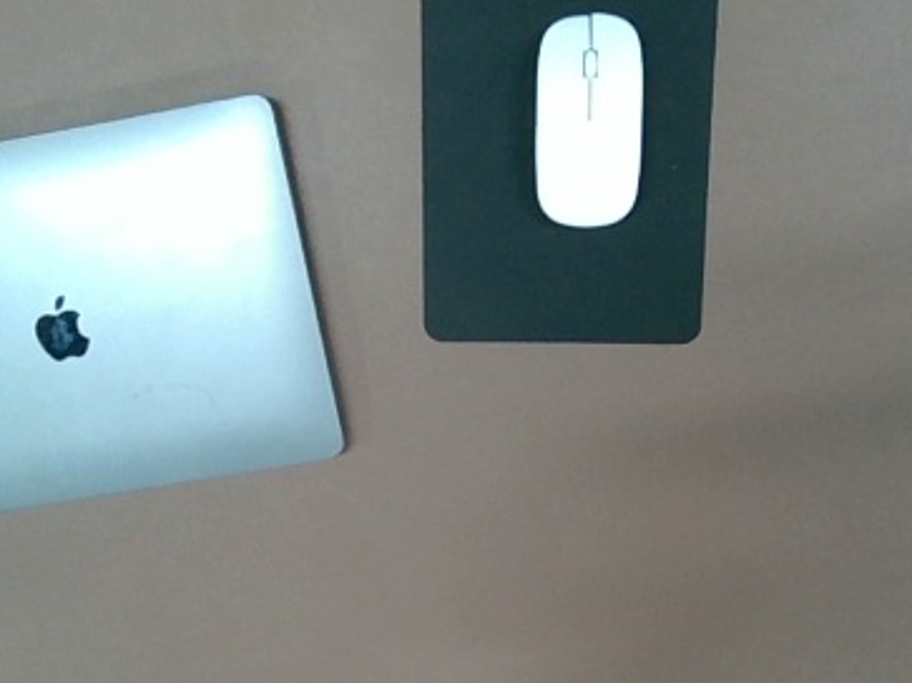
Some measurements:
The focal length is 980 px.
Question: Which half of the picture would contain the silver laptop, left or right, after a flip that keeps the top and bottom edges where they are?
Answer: right

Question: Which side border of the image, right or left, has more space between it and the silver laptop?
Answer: right

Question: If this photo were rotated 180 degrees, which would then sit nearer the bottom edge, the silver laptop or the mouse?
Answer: the mouse

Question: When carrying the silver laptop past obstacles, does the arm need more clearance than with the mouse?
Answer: yes

